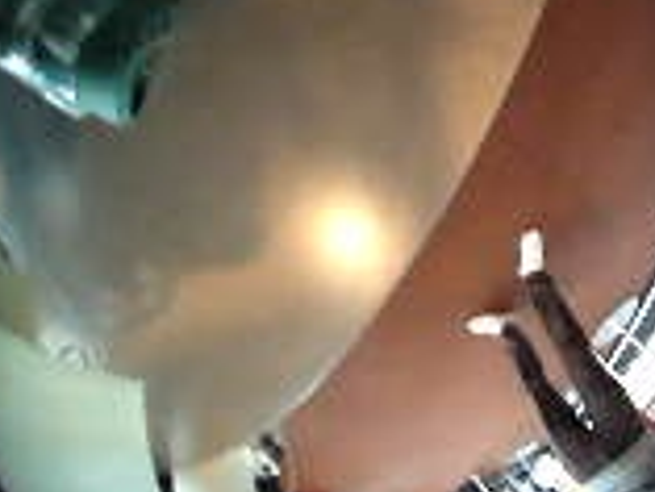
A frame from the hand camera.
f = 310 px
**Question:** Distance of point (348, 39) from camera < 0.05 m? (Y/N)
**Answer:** N

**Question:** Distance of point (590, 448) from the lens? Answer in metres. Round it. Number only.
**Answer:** 0.76

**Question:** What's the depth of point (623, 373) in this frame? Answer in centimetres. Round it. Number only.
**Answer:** 219

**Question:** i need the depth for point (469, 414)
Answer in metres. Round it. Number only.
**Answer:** 2.00

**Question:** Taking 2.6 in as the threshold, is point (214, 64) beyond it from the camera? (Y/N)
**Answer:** Y

